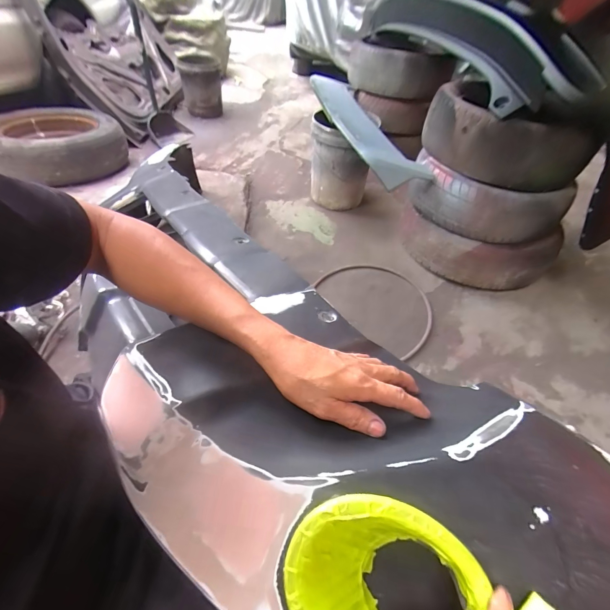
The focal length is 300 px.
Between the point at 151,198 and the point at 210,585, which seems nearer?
the point at 210,585

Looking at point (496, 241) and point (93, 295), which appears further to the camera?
point (496, 241)

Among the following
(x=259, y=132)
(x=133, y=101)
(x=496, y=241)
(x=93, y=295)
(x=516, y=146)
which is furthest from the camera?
(x=259, y=132)

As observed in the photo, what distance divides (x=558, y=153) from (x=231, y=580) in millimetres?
1160

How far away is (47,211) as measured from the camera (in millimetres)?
266

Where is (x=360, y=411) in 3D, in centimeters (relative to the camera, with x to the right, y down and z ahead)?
(5.5, 10.5, 30.0)

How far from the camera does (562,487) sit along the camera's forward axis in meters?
0.29

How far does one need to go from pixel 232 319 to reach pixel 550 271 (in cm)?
136.2

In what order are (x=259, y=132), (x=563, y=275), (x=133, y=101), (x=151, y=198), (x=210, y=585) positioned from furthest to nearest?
(x=259, y=132)
(x=133, y=101)
(x=563, y=275)
(x=151, y=198)
(x=210, y=585)

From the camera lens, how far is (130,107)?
1774 millimetres

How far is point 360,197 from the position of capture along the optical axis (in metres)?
1.38

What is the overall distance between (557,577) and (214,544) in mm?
292

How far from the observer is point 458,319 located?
108.7 cm

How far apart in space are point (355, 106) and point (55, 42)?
1.48 metres

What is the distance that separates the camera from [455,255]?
1088mm

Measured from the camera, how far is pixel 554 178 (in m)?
0.95

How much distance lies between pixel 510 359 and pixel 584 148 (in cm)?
63.5

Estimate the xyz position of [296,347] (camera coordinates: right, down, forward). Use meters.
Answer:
(-0.008, 0.044, 0.312)

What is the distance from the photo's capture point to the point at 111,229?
320 millimetres

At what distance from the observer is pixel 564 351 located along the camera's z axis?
1011 mm

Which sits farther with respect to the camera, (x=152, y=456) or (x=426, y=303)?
(x=426, y=303)

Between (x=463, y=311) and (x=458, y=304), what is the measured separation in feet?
0.11

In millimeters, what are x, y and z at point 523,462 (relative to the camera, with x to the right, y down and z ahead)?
(209, 150, 290)
